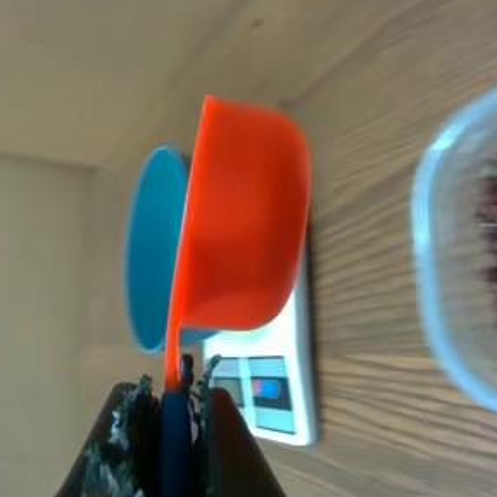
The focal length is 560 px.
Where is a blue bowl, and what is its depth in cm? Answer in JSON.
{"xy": [154, 228], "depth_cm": 53.3}
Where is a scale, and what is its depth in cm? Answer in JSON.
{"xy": [266, 366], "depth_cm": 43.0}
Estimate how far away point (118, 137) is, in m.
1.034
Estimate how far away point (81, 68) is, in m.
0.791
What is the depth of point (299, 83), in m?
0.472
